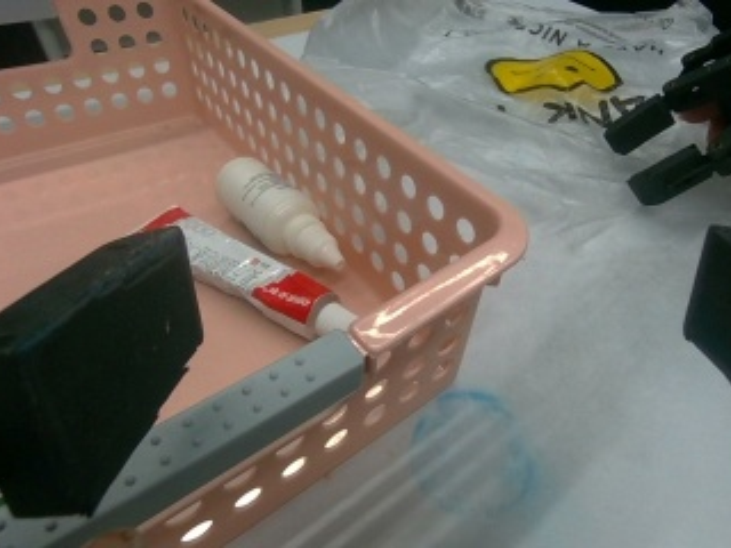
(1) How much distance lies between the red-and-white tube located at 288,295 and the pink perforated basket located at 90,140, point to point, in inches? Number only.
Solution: 7.7
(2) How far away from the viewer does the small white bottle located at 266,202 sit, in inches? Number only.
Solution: 9.0
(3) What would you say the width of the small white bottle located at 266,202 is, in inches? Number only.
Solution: 1.1
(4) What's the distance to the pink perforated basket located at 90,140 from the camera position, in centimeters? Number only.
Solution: 29.7
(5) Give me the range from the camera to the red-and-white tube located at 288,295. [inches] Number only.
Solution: 8.0
